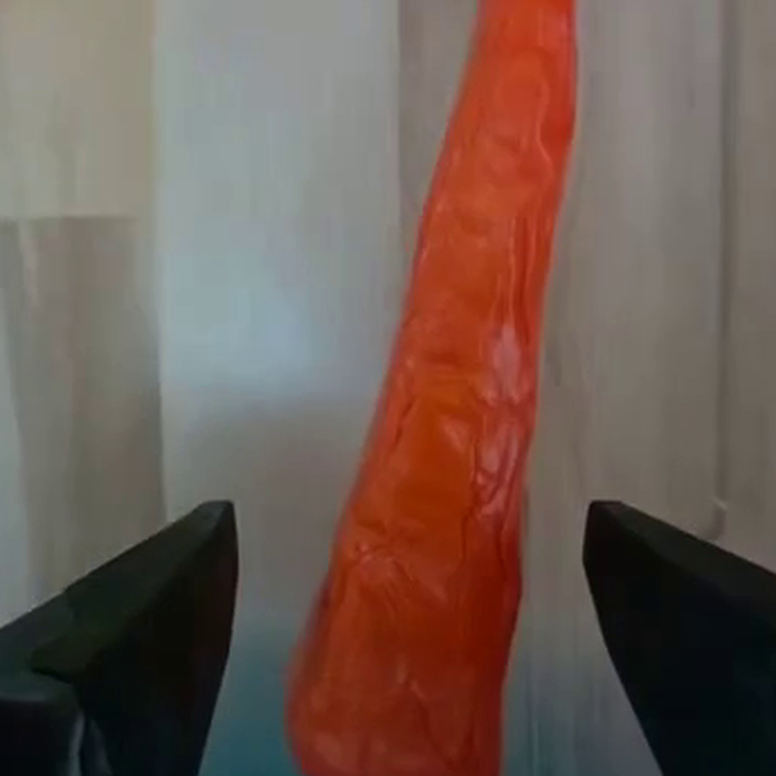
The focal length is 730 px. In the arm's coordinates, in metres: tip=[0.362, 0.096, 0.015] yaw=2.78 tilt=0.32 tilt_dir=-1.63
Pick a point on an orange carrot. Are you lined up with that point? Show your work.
Orange carrot: at (455, 428)
Spot straight below the gripper: (412, 540)
Offset right in the picture ≈ 0.006 m
Offset up in the picture ≈ 0.017 m
Picture right, in the arm's axes = (cos(yaw), sin(yaw)) = (cos(2.78), sin(2.78)) = (-0.935, 0.354)
Picture up, in the arm's axes = (-sin(yaw), cos(yaw)) = (-0.354, -0.935)
Move = offset right * picture right + offset up * picture up = 0.006 * (-0.935, 0.354) + 0.017 * (-0.354, -0.935) = (-0.012, -0.014) m
Target = tip + move = (0.362, 0.096) + (-0.012, -0.014) = (0.350, 0.082) m
Distance to move = sqrt((-0.012)^2 + (-0.014)^2) = 0.018 m
Lined up (within 0.02 m)? 0.018 < 0.02, so yes
